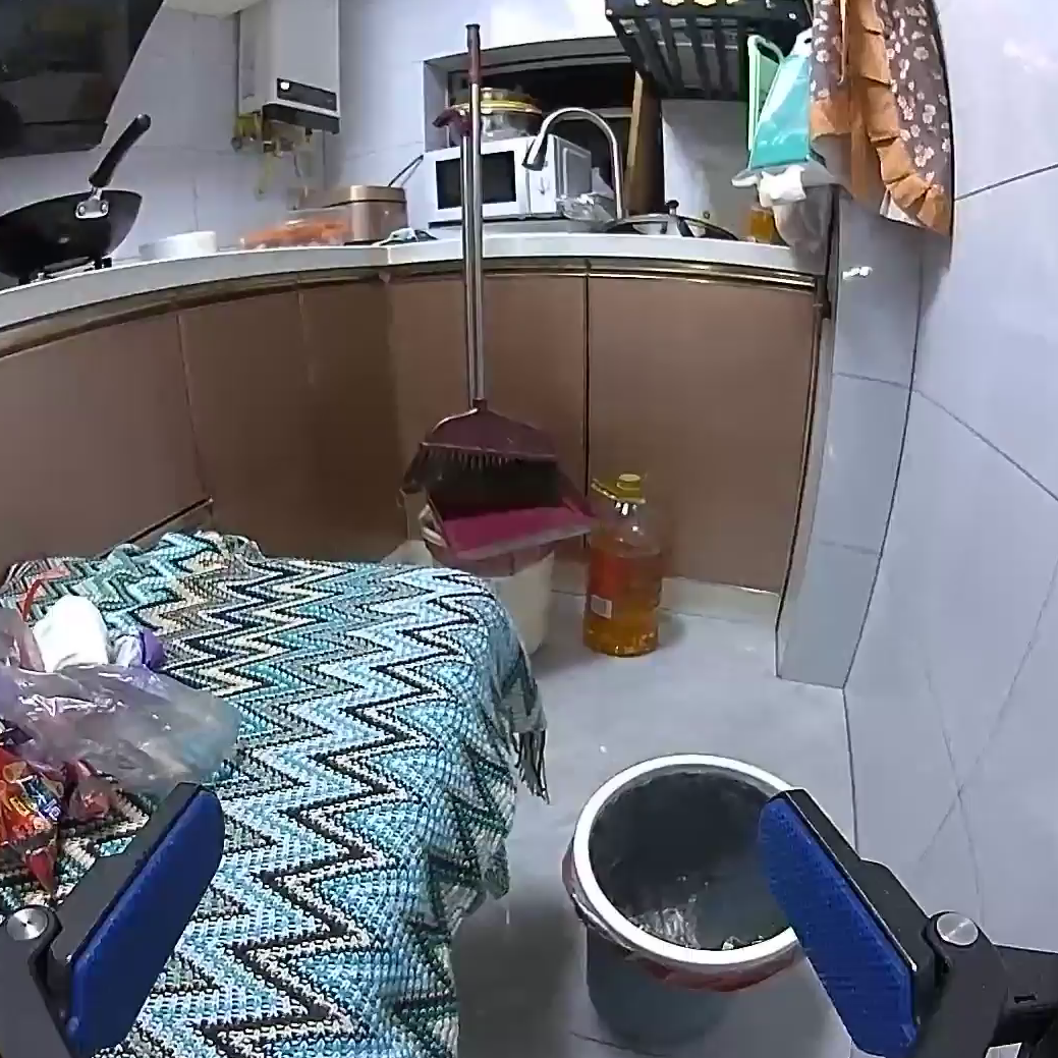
[INFO] object length the oil bottle: 35.9 cm.
[INFO] the oil bottle camera distance: 114.0 cm.
[INFO] the oil bottle width, estimated: 14.3 cm.
